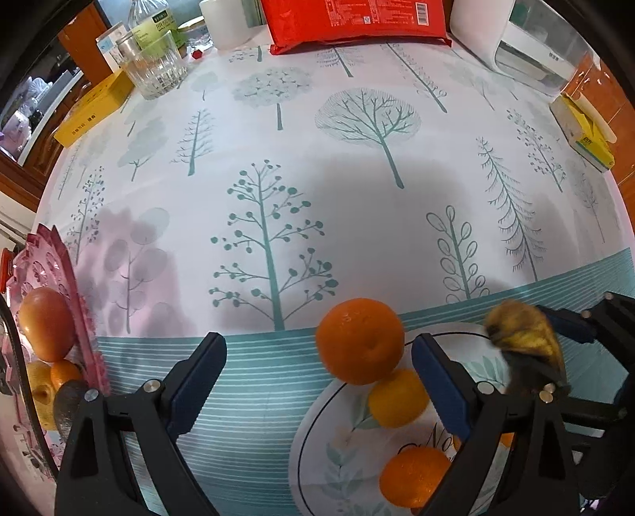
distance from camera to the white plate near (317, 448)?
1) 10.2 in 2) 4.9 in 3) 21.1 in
2
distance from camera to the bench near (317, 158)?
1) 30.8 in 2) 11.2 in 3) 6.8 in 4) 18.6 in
3
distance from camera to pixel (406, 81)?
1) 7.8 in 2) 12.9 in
1
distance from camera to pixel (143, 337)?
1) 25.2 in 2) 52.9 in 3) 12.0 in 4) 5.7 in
4
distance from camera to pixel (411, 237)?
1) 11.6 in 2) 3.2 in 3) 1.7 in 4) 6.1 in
4
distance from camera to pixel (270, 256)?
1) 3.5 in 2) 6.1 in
2
